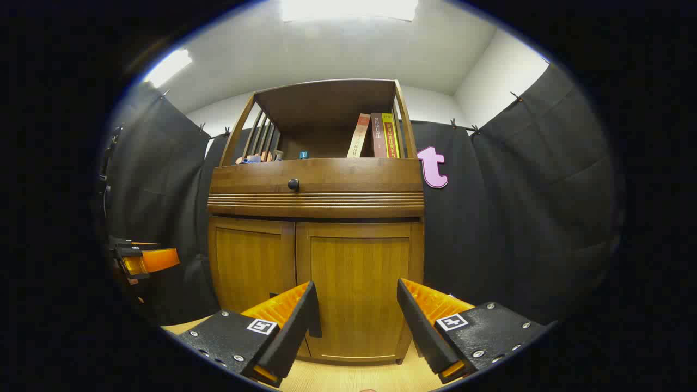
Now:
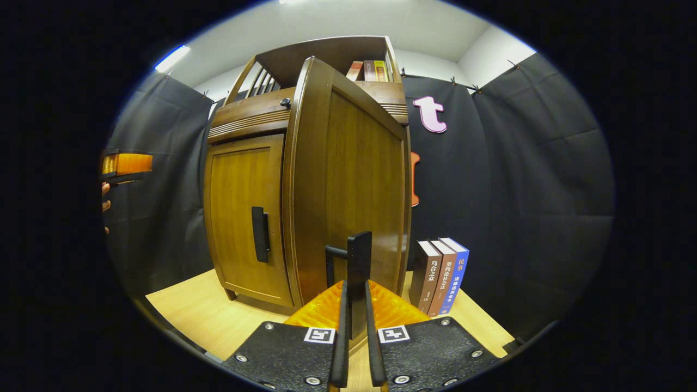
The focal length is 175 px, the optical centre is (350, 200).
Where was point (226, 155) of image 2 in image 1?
[231, 232]
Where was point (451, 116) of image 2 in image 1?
[451, 166]
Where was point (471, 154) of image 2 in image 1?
[471, 205]
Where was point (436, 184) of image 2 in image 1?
[437, 239]
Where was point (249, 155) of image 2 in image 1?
[258, 238]
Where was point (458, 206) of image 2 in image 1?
[458, 257]
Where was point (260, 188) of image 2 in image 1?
[273, 274]
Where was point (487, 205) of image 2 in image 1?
[485, 252]
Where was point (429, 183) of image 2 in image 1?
[432, 242]
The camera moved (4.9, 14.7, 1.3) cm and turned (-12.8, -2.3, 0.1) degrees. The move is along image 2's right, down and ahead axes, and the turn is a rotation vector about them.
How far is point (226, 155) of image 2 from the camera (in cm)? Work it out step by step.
Match in image 1: (231, 232)
Lens distortion: too large to triangulate
Estimated depth ≈ 38.2 cm
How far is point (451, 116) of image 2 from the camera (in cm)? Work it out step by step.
Match in image 1: (451, 166)
Lens distortion: too large to triangulate
Estimated depth ≈ 82.1 cm
